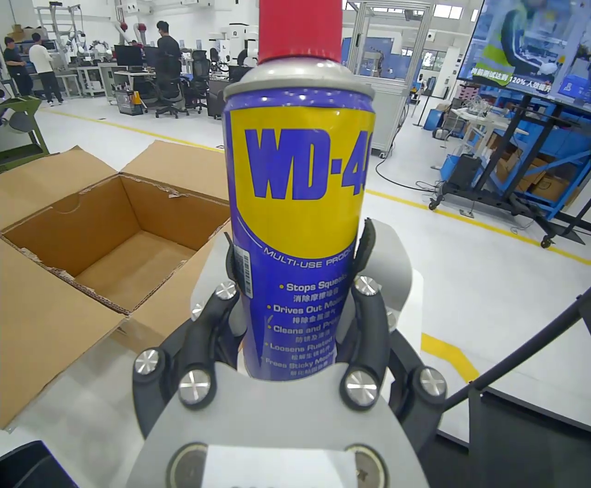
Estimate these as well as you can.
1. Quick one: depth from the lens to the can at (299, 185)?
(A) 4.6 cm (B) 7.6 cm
(B)
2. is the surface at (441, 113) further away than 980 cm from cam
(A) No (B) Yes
(A)
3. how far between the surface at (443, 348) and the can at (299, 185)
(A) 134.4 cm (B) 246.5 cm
(A)
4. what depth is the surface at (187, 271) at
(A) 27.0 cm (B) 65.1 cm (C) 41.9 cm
(A)
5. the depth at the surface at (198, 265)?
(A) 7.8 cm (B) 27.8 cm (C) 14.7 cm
(B)
